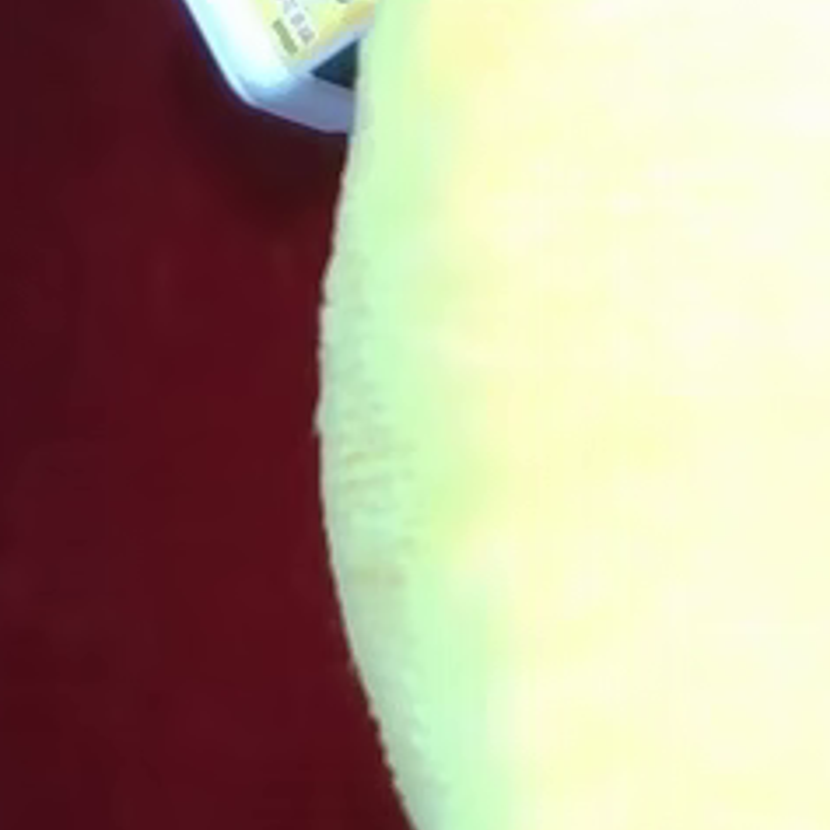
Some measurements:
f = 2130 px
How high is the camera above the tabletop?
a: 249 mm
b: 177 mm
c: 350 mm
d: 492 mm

c

